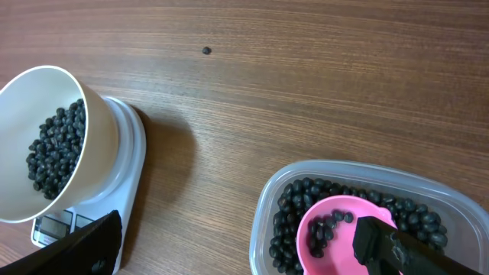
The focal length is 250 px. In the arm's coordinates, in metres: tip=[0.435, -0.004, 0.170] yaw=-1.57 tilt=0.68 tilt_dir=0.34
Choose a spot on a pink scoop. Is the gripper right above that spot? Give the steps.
Pink scoop: pixel (336, 230)
Going straight down, the gripper lands at: (279, 207)
Gap right in the picture ≈ 0.046 m
Gap up in the picture ≈ -0.019 m
Picture right, in the arm's axes = (cos(yaw), sin(yaw)) = (cos(-1.57), sin(-1.57)) = (0.001, -1.000)
Picture up, in the arm's axes = (-sin(yaw), cos(yaw)) = (1.000, 0.001)
Move = gap right * picture right + gap up * picture up = 0.046 * (0.001, -1.000) + (-0.019) * (1.000, 0.001) = (-0.019, -0.046) m
Goal = tip + move = (0.435, -0.004) + (-0.019, -0.046) = (0.416, -0.050) m
Length of the move = sqrt((-0.019)^2 + (-0.046)^2) = 0.050 m
Lined up (within 0.02 m)? 0.050 >= 0.02, so no
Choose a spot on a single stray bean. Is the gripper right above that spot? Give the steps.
Single stray bean: pixel (207, 50)
Going straight down, the gripper lands at: (279, 207)
Gap right in the picture ≈ -0.098 m
Gap up in the picture ≈ 0.195 m
Picture right, in the arm's axes = (cos(yaw), sin(yaw)) = (cos(-1.57), sin(-1.57)) = (0.001, -1.000)
Picture up, in the arm's axes = (-sin(yaw), cos(yaw)) = (1.000, 0.001)
Move = gap right * picture right + gap up * picture up = -0.098 * (0.001, -1.000) + 0.195 * (1.000, 0.001) = (0.195, 0.098) m
Goal = tip + move = (0.435, -0.004) + (0.195, 0.098) = (0.630, 0.094) m
Length of the move = sqrt(0.195^2 + 0.098^2) = 0.218 m
Lined up (within 0.02 m)? 0.218 >= 0.02, so no
